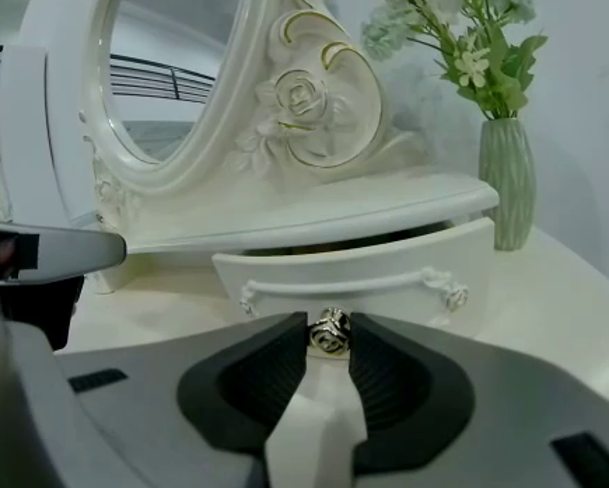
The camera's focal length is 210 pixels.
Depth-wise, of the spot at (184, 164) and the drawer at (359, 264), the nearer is the drawer at (359, 264).
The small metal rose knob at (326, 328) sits 4.3 in from the camera.
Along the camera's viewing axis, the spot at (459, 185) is 3.9 in out.
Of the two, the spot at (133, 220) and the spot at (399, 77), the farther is the spot at (133, 220).
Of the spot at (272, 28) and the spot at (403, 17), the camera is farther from the spot at (272, 28).
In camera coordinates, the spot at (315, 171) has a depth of 9.0 in.
